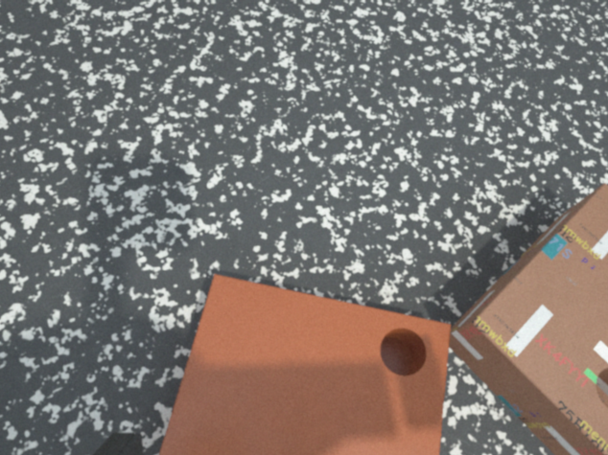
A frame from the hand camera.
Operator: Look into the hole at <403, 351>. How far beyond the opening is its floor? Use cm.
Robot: ~2 cm
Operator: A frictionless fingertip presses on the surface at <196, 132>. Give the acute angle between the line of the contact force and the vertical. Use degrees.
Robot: ~0 degrees
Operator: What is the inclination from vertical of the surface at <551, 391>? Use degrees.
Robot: ~89 degrees
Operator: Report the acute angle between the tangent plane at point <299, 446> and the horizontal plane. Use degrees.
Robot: ~0 degrees
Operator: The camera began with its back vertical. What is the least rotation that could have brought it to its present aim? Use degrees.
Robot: ~65 degrees
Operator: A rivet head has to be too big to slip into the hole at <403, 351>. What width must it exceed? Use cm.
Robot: ~2 cm
